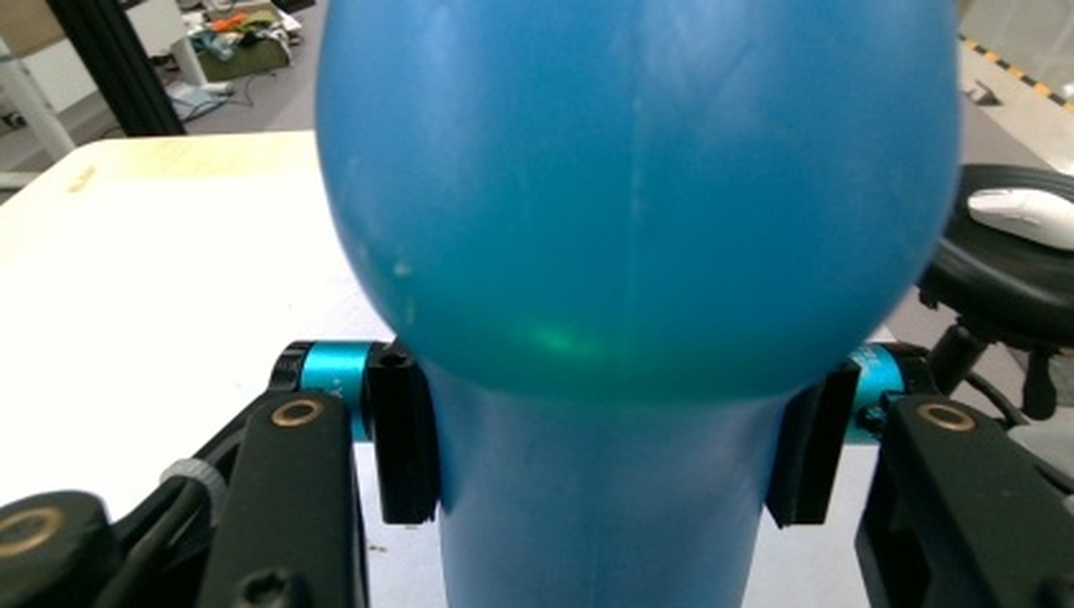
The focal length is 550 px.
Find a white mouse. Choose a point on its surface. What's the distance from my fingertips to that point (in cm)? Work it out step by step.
Where the fingertips would meet: at (587, 334), depth ≈ 11.2 cm
White mouse: at (1024, 211), depth ≈ 56.6 cm
Ahead = object depth - fingertip depth = 56.6 - 11.2 = 45.4 cm
Right of the fingertips ≈ 49.9 cm
Down from the fingertips ≈ -10.1 cm
Distance = √(ahead² + right² + down²) = √(45.4² + 49.9² + (-10.1)²) = 68.2 cm
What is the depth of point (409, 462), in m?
0.086
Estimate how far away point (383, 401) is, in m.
0.084
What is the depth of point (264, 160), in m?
0.458
